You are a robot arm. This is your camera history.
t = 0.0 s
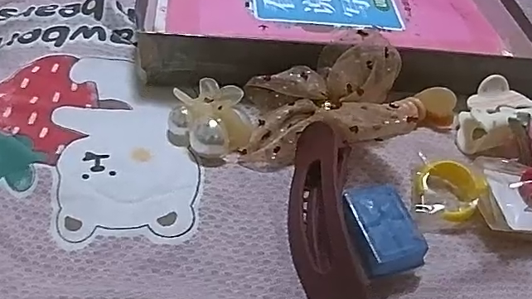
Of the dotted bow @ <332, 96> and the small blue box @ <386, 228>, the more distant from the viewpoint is the dotted bow.
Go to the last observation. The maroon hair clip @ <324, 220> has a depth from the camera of 9.5 inches.
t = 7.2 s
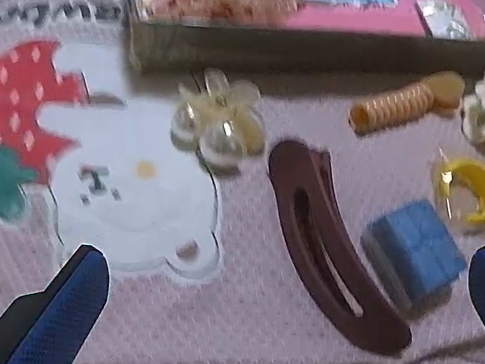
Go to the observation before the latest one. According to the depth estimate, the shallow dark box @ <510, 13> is 15.6 inches from the camera.
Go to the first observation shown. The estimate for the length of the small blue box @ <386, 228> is 1.8 inches.
